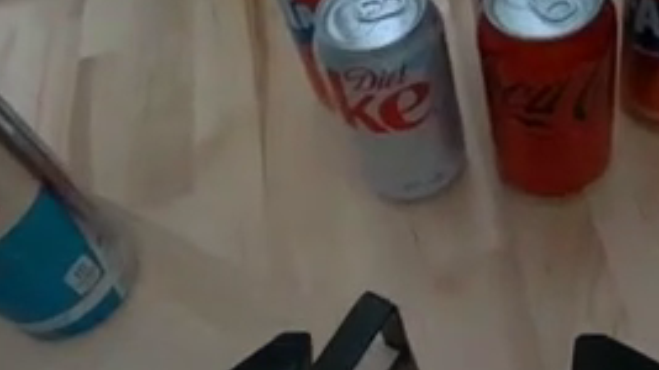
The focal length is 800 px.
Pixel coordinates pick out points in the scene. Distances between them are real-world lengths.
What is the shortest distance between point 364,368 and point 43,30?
503 mm

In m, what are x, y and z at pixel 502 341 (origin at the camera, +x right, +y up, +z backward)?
(0.089, -0.080, -0.401)

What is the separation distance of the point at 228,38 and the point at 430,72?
0.776 ft

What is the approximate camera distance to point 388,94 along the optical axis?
38.7cm

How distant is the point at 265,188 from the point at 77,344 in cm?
22.3

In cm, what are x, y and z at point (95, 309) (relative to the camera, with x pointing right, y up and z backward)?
(-8.2, -4.4, -28.3)

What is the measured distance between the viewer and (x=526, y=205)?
17.44 inches

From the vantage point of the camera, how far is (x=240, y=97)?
1.801 feet

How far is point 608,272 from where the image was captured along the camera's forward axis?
408 mm

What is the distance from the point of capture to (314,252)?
1.513 ft

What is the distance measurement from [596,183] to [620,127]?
0.139ft

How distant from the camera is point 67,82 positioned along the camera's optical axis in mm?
602

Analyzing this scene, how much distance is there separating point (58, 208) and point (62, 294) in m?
0.03

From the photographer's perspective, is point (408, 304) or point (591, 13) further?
point (408, 304)

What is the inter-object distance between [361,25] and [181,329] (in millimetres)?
175

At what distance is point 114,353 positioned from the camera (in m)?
0.28

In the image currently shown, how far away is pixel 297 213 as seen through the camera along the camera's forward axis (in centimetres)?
48.1

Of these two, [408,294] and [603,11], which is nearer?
[603,11]

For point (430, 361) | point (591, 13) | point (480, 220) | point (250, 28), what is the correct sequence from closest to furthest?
1. point (591, 13)
2. point (430, 361)
3. point (480, 220)
4. point (250, 28)

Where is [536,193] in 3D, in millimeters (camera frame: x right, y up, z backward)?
(115, -5, -435)

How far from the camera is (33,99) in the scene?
1.970 feet

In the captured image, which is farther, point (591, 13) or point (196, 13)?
point (196, 13)

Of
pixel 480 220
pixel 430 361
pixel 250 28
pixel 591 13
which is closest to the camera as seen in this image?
pixel 591 13
